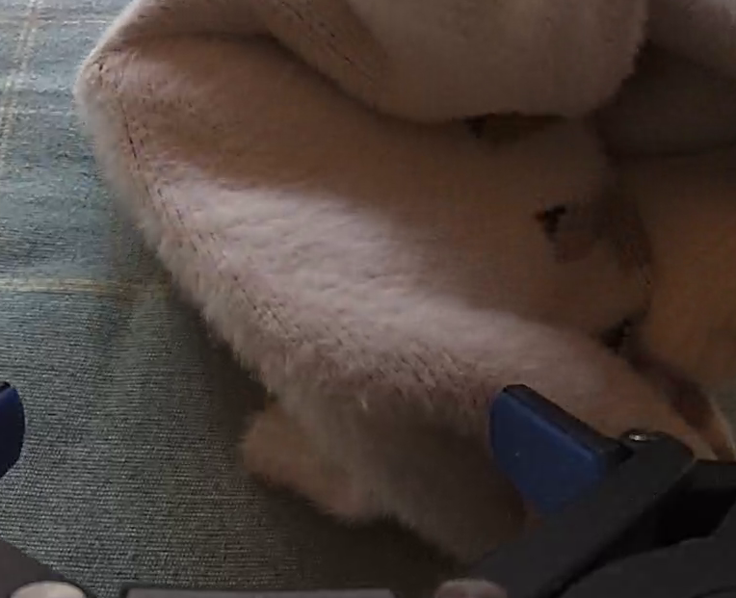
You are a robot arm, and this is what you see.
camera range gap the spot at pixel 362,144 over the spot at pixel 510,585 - 0.143 m.
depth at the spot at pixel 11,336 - 0.215 m.
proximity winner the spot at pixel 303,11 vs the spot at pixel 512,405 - The spot at pixel 512,405.
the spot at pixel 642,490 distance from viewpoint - 0.085 m.
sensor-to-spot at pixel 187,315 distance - 0.238 m.
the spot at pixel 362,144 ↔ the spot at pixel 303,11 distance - 0.044 m.
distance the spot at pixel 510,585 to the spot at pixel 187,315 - 0.187 m.
